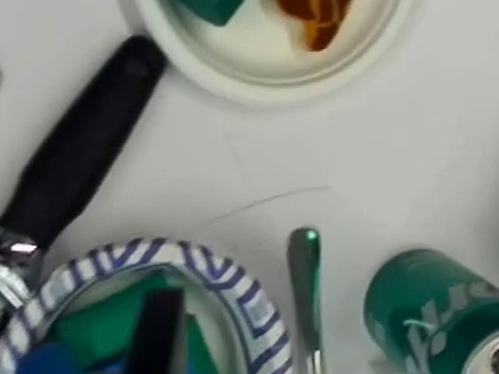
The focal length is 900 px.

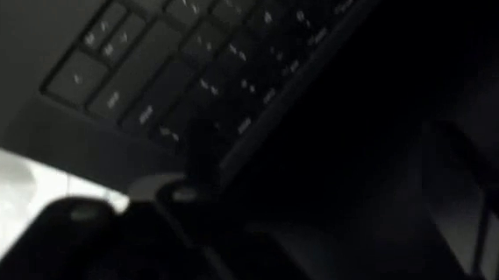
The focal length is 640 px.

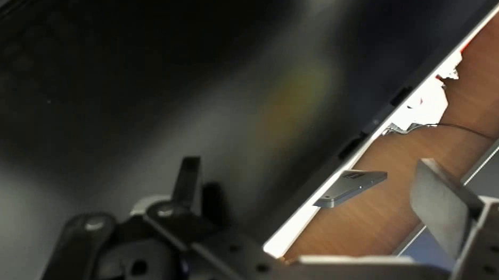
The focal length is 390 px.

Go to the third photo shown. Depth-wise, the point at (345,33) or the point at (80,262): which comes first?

point at (80,262)

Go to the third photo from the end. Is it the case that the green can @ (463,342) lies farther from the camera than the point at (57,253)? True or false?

False.

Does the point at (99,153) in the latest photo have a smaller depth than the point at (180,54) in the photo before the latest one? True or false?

True.

